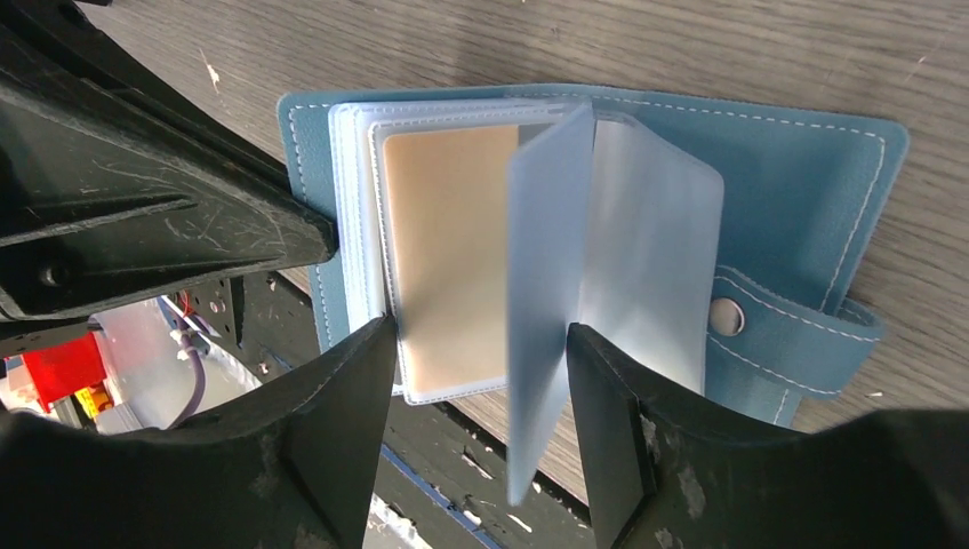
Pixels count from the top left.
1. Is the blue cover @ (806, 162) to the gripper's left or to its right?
right
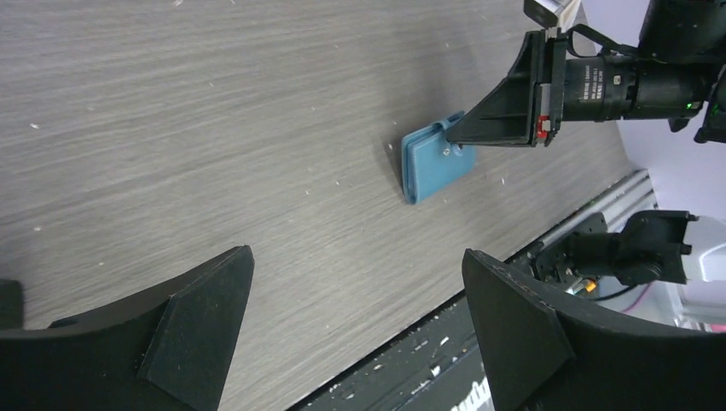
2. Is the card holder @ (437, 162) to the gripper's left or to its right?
right
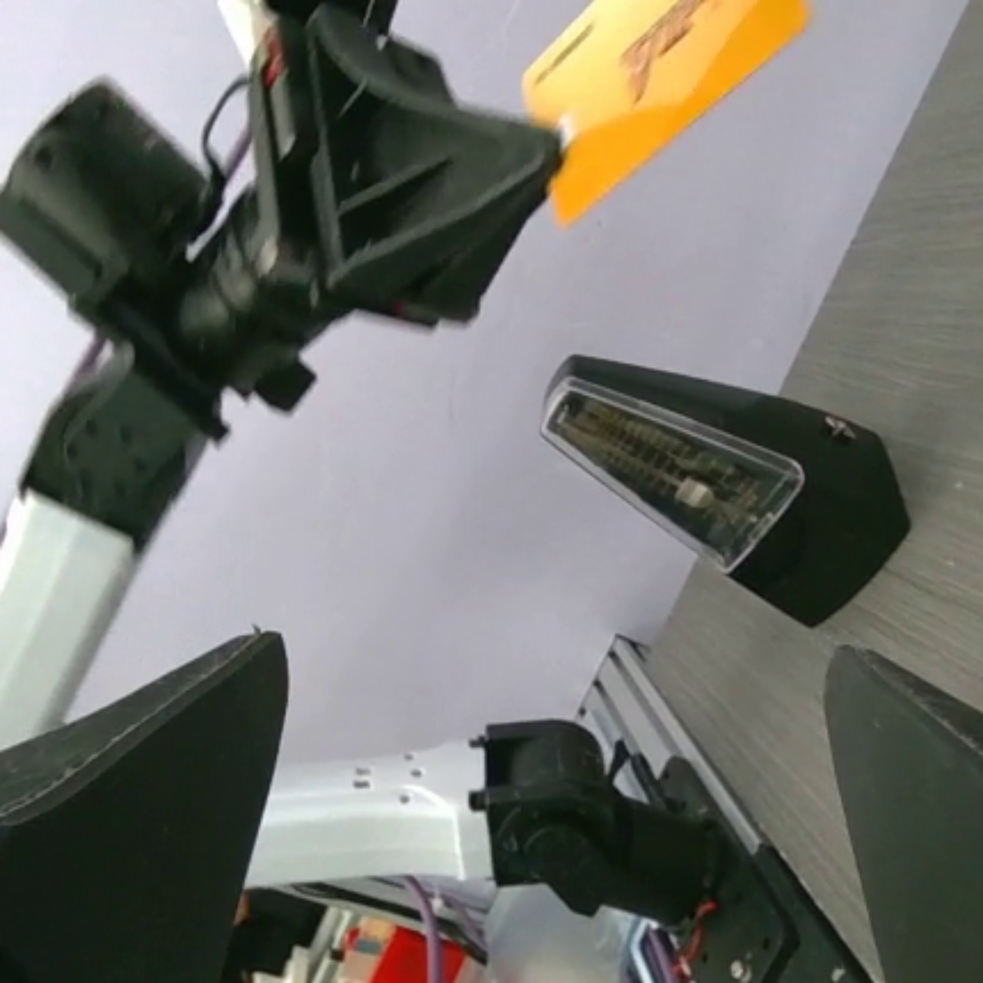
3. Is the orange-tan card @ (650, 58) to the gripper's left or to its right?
right
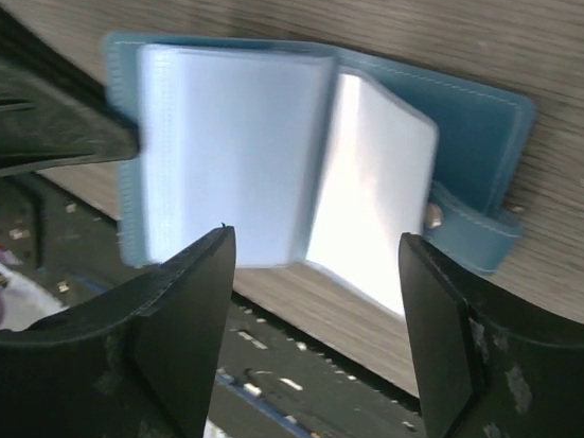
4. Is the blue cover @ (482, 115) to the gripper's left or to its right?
right
